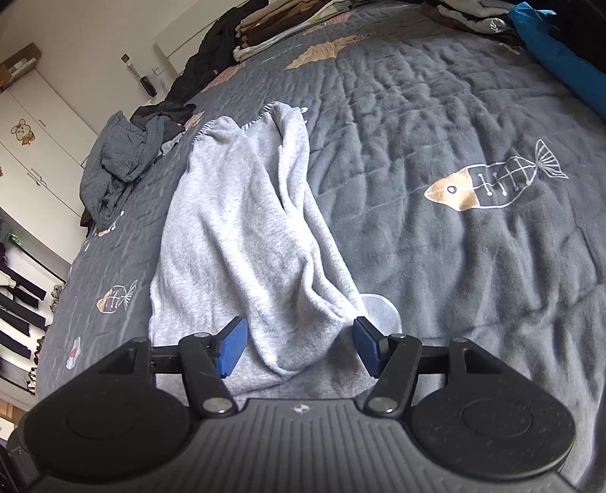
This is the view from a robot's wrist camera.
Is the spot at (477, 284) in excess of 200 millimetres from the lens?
No.

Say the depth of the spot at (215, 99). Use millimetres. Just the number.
867

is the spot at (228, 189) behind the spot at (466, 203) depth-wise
Yes.

